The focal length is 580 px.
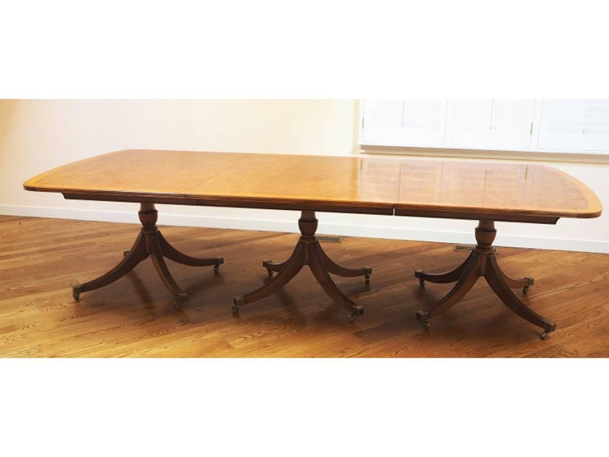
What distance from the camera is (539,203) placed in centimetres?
216

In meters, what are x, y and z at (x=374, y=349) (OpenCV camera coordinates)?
(0.29, 0.50, 2.39)

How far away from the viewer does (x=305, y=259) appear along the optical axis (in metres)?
2.74

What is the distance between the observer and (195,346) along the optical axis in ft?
7.87

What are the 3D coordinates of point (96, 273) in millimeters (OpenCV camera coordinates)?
(-1139, 248, 3164)

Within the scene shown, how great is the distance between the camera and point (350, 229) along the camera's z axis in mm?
3875

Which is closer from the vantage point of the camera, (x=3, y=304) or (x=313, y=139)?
(x=3, y=304)

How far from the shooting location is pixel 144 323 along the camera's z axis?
2592 mm

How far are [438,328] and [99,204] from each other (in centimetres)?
270

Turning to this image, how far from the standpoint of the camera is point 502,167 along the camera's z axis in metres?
2.81

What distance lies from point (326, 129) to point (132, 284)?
1.58 m

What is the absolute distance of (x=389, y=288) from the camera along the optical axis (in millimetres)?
3004

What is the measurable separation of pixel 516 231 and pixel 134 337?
2.45 metres

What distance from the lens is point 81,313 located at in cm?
269

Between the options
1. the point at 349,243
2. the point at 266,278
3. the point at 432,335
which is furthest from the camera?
the point at 349,243

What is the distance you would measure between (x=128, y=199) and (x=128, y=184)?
0.07 meters

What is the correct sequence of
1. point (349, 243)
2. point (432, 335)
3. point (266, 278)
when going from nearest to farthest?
1. point (432, 335)
2. point (266, 278)
3. point (349, 243)

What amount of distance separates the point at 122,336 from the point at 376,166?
54.8 inches

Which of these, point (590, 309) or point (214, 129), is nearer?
point (590, 309)

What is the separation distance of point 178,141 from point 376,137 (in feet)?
4.48

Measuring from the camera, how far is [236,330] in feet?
8.33

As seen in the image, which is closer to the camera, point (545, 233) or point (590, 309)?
point (590, 309)

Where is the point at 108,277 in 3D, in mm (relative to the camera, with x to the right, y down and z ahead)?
(-980, 246, 2889)
